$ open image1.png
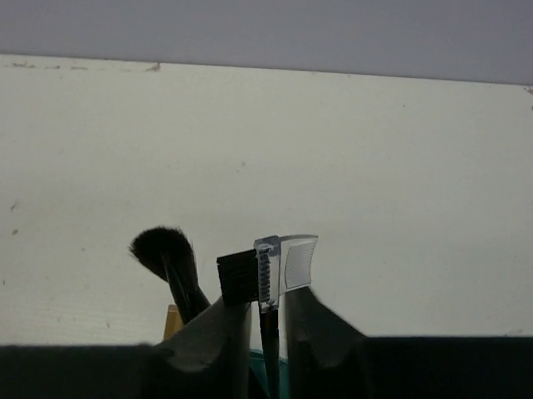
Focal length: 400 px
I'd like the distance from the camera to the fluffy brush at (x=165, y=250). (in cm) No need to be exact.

about 17 cm

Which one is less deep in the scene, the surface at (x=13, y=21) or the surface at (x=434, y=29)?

the surface at (x=434, y=29)

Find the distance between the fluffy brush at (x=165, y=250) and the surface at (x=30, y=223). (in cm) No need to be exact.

about 26 cm

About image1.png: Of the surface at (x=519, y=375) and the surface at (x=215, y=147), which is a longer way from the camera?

the surface at (x=215, y=147)

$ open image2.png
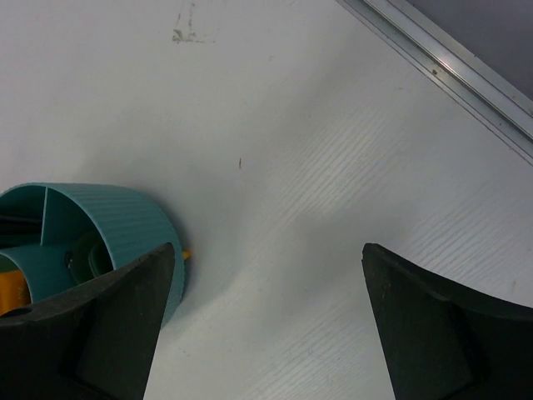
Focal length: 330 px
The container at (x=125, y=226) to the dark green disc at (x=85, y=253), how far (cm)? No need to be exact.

about 4 cm

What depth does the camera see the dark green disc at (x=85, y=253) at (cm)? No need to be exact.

about 24 cm

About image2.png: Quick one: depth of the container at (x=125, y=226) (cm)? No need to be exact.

about 23 cm

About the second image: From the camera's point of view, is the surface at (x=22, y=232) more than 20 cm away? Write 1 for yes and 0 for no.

1

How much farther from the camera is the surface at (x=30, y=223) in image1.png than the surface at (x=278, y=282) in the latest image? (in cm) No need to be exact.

10 cm

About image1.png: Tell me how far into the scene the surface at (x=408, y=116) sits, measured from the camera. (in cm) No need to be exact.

about 38 cm

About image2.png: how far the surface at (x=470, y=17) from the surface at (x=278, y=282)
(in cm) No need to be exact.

about 23 cm

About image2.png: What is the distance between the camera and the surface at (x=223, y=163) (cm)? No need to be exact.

about 28 cm

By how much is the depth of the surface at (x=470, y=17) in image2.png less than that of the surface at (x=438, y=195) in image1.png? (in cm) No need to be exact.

13 cm

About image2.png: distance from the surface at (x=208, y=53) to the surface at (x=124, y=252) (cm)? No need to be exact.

about 18 cm

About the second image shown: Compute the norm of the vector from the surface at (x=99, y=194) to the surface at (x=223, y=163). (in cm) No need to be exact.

about 10 cm

